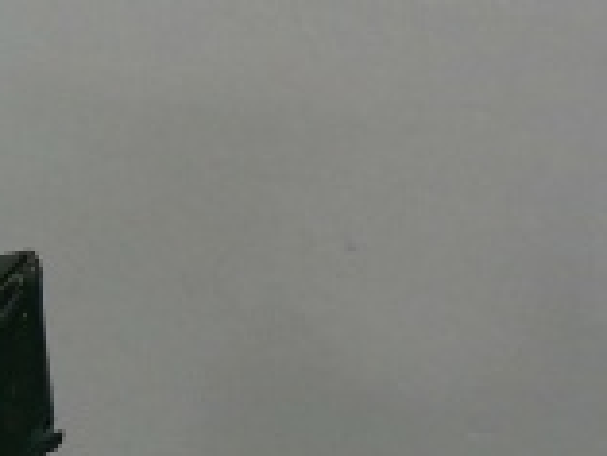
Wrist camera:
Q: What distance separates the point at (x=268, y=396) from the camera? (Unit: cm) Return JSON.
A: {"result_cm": 14.2}
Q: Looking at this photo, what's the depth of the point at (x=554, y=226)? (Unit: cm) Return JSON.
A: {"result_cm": 16.5}
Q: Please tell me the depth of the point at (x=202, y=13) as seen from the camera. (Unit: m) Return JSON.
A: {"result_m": 0.188}
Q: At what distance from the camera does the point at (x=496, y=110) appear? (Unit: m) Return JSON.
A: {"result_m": 0.180}
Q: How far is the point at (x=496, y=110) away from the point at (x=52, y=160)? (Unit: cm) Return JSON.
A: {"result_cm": 9.2}
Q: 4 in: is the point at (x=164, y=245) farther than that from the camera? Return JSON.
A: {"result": true}
